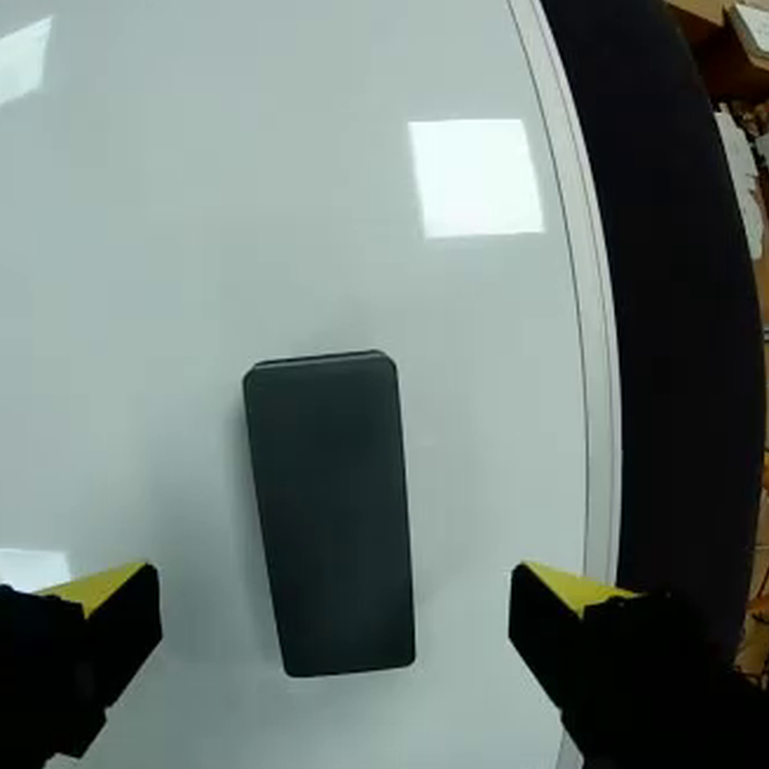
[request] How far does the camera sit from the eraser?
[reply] Around 14.9 cm
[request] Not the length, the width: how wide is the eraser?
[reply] Around 4.6 cm
